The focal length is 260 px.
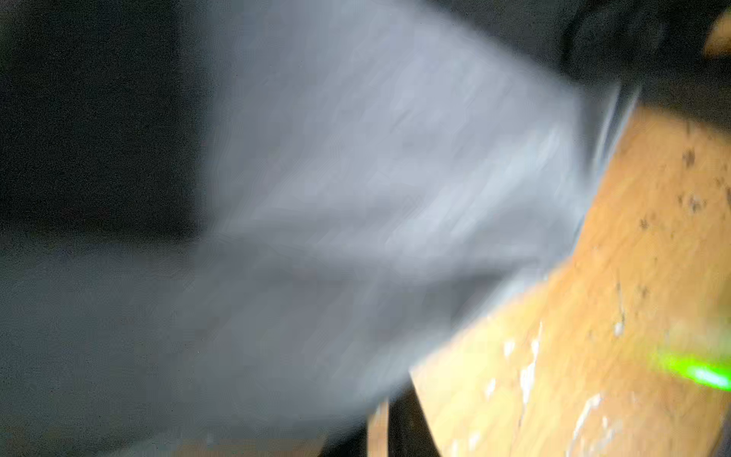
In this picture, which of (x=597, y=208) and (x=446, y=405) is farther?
(x=597, y=208)

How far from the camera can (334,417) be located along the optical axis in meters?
0.086

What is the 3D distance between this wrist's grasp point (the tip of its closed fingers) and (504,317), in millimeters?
66

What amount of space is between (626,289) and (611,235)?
0.097ft

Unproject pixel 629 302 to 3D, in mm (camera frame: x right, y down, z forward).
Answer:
(143, 39, 139)

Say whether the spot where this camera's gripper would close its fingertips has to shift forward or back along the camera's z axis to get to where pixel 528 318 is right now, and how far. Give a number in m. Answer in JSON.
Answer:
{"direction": "forward", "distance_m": 0.025}

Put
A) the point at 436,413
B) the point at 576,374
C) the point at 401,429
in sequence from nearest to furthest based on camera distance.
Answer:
the point at 401,429 < the point at 436,413 < the point at 576,374

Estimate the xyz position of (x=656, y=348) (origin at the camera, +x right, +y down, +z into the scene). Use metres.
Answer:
(0.164, 0.064, 0.144)

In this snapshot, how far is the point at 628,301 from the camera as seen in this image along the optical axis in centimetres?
13.9

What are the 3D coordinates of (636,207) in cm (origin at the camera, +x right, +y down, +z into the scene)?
(15.0, -1.0, 14.2)

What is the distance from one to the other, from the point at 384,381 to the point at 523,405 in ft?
0.258

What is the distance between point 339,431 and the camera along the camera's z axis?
0.215ft

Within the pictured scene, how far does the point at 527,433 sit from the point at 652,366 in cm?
9.1

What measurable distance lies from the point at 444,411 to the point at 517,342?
0.045 m

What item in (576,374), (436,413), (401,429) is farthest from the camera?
(576,374)

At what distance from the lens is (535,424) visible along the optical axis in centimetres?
11.8

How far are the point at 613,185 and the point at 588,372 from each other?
3.64 inches

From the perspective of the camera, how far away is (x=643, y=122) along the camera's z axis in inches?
5.56

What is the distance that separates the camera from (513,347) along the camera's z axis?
11.7 centimetres

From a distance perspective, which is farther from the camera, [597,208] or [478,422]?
[597,208]

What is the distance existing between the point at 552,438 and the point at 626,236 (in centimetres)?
10.6

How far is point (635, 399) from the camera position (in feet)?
0.451

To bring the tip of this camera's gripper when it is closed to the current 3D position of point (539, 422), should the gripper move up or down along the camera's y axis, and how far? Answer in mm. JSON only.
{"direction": "down", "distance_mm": 35}

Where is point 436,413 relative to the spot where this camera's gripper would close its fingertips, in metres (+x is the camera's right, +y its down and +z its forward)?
(0.028, 0.020, 0.008)

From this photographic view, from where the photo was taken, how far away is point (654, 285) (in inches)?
5.70

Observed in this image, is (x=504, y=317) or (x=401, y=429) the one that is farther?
(x=504, y=317)

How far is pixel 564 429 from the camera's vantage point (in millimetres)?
123
